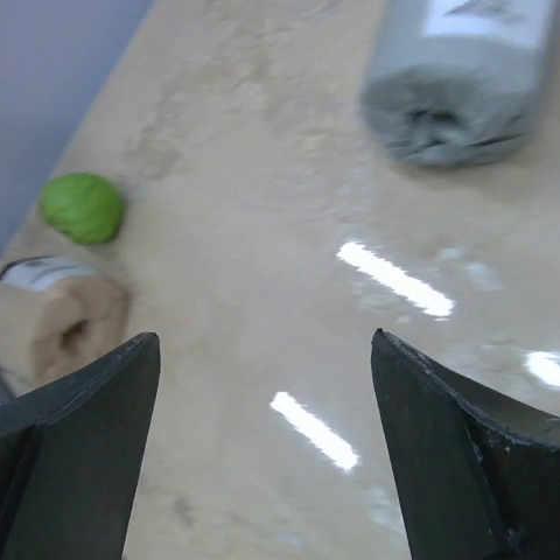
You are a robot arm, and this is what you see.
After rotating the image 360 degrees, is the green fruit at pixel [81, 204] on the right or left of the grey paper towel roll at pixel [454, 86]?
left

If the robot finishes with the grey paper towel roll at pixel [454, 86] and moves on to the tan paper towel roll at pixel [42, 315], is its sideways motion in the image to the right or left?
left

